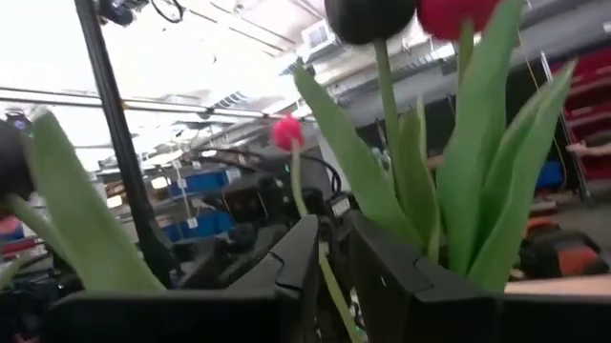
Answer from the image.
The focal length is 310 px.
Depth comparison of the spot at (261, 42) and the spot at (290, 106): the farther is the spot at (290, 106).
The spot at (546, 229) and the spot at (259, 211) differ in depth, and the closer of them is the spot at (259, 211).
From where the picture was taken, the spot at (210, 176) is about 3.95 m away.
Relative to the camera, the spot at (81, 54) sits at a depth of 3.11 m.
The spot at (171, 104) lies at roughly 4.41 m from the camera.
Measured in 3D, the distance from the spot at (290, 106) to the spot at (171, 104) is 1.90 m.
